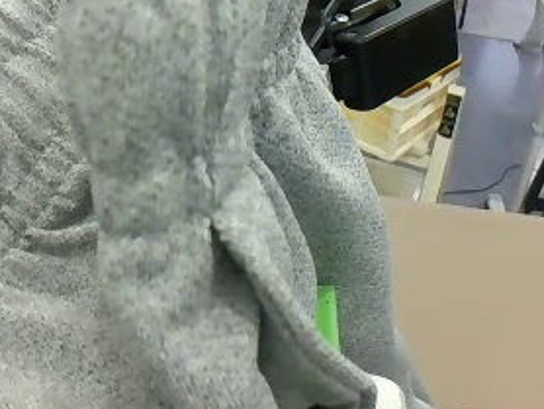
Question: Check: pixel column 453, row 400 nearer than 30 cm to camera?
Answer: No

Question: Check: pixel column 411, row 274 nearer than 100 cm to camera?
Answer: Yes

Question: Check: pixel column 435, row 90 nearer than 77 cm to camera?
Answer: No

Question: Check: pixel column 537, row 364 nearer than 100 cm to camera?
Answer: Yes

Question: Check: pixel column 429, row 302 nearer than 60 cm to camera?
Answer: No

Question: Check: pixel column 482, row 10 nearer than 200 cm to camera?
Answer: No

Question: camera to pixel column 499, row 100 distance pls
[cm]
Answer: 327.8 cm

